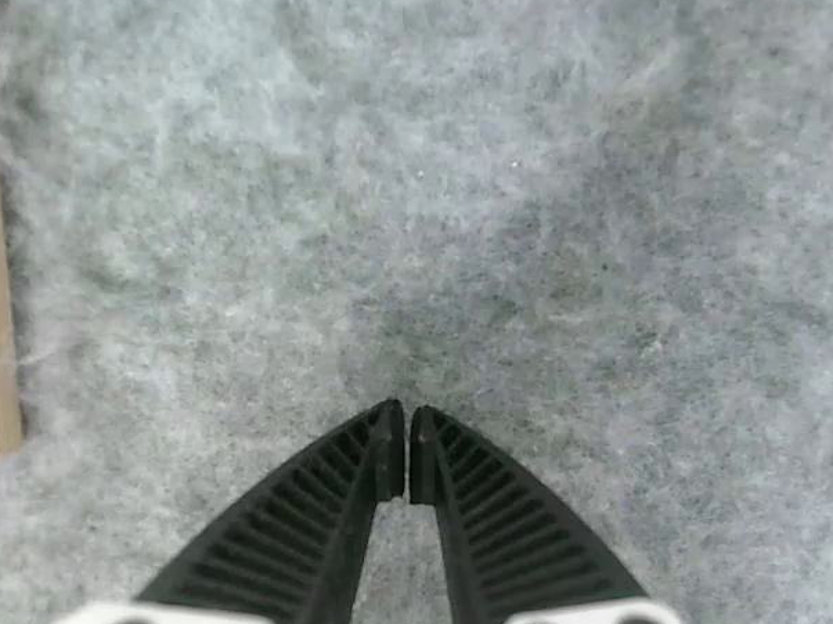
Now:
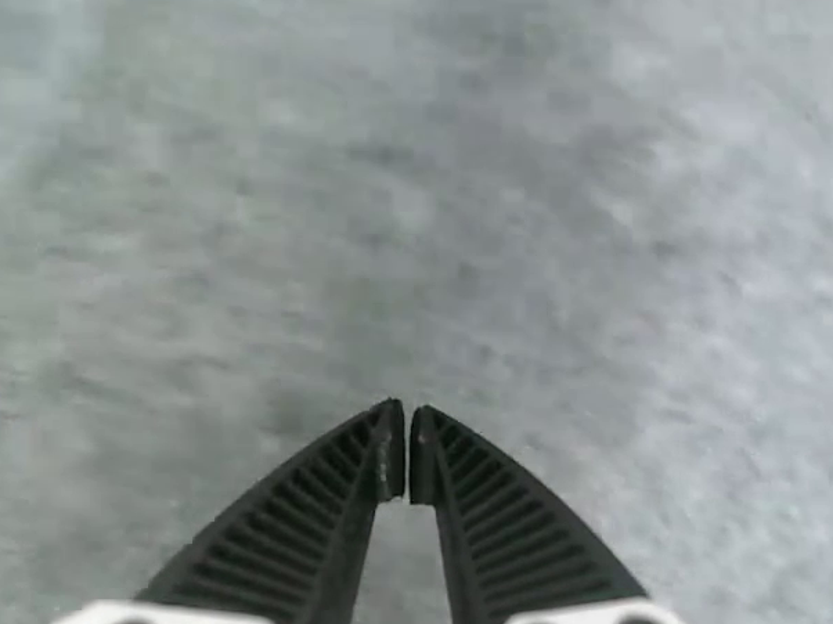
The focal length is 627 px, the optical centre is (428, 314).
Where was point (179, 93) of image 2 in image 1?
[661, 202]
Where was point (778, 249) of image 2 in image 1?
out of view
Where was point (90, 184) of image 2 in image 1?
[550, 255]
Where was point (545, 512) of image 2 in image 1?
on the gripper
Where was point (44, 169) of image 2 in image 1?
[517, 228]
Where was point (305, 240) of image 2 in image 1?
[712, 371]
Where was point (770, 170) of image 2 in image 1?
out of view
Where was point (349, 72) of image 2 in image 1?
[815, 237]
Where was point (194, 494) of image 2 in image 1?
hidden
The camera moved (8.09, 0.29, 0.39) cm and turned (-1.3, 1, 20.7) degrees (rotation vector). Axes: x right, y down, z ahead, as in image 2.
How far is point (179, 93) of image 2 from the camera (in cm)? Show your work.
In image 1: (661, 202)
Lens distortion: small
Without the rotation = (661, 202) rotated by (1.3, -1, -20.7) degrees = (593, 115)
Parallax in x = 593 - 179 = 414 px
Pixels from centre = 593 - 428 = 165 px
Depth = (focal length · move right - pixels from centre · move ahead) / parallax = (627 · 8.09 - 165 · 0.39) / 414 = (5072.43 - 64.35) / 414 = 5008.08 / 414 = 12.1 cm
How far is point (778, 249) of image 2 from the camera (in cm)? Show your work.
In image 1: out of view, so can't triangulate
Estimated depth ≈ 13.9 cm
